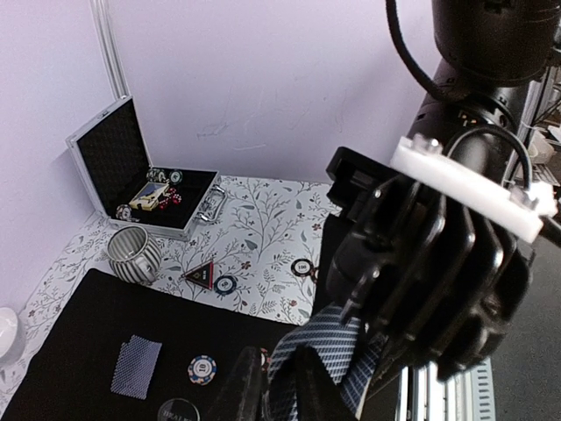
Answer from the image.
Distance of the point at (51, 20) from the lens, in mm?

430

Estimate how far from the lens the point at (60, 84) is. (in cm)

50.6

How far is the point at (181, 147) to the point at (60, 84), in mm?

380

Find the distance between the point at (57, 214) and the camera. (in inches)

21.9

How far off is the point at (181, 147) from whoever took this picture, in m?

0.800

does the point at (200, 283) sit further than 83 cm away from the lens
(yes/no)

no

